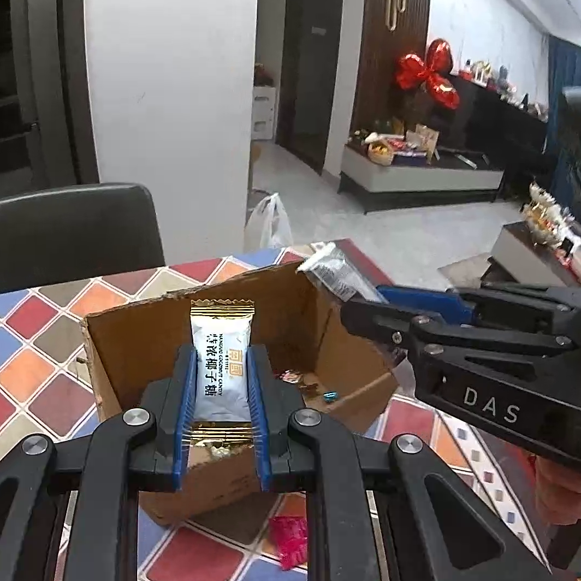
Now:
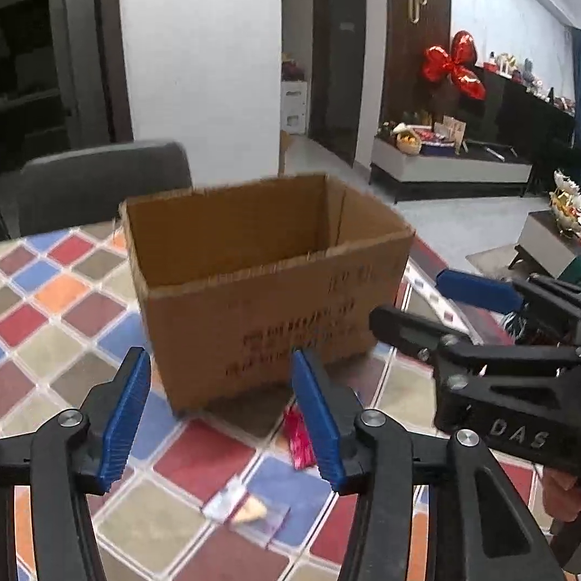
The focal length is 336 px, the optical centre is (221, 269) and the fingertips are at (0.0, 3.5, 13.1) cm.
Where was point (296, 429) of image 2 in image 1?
[283, 536]
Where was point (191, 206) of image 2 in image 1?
[161, 309]
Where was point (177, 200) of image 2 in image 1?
[142, 306]
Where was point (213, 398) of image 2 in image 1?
[195, 512]
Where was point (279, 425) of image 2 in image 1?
[264, 530]
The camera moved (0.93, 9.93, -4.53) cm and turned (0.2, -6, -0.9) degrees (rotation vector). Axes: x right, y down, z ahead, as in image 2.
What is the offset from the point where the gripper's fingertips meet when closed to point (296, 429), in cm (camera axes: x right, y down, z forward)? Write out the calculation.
In image 1: (283, 536)
Lens distortion: too large to triangulate
Depth by eye: about 26.5 cm
Right of the camera: about 6.5 cm
Down from the camera: about 14.0 cm
Offset = (right, down, depth) - fingertips = (6.5, 14.0, 26.5) - (0.0, 3.5, 13.1) = (6.5, 10.5, 13.4) cm
Between the fingers? no
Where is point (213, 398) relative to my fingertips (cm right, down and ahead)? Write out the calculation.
In image 1: (195, 512)
Lens distortion: too large to triangulate
Depth by eye: about 28.4 cm
Right of the camera: about -0.7 cm
Down from the camera: about 11.5 cm
Offset = (right, down, depth) - fingertips = (-0.7, 11.5, 28.4) - (0.0, 3.5, 13.1) = (-0.7, 8.0, 15.3) cm
Between the fingers? no
